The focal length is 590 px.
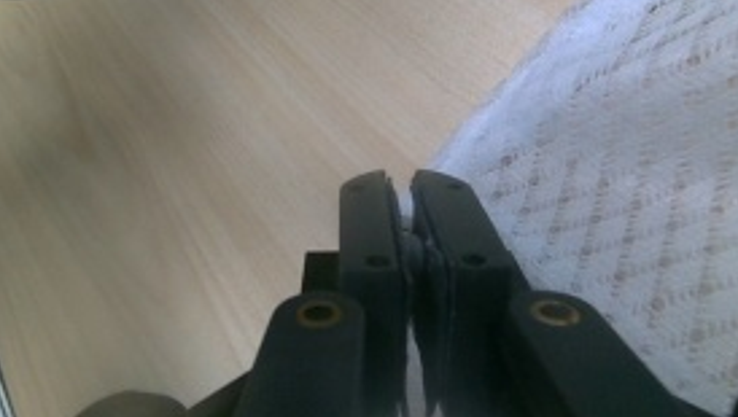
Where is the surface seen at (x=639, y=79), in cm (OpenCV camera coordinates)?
(5.2, -2.5, 11.3)

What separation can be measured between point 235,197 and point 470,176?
6.8 cm

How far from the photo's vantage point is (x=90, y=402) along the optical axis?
0.173 meters

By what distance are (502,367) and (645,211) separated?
5.0 cm

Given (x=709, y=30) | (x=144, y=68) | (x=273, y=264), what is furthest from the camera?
(x=144, y=68)

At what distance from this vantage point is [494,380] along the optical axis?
3.04 inches

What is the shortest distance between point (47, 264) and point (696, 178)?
0.195 m

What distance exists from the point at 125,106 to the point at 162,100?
0.019 metres

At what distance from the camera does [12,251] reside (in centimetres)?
21.2

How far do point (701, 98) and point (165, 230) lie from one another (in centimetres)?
14.0

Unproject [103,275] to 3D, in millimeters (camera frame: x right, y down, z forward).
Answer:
(-84, 21, 183)

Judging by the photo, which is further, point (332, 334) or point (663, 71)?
point (663, 71)

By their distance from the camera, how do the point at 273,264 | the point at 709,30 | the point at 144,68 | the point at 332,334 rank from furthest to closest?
the point at 144,68 → the point at 273,264 → the point at 709,30 → the point at 332,334

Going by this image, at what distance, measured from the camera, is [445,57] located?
137mm

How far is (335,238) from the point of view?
137 mm

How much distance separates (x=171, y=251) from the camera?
17.0cm

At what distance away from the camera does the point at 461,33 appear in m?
0.136

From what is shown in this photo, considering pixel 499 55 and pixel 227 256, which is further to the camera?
pixel 227 256

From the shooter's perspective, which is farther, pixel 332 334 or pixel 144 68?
pixel 144 68

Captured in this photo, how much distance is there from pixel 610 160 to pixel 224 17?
124 millimetres

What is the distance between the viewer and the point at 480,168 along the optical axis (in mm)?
126

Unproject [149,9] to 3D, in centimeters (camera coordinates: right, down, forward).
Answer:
(-7.8, -7.1, 20.1)

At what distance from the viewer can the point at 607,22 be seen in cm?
11.9
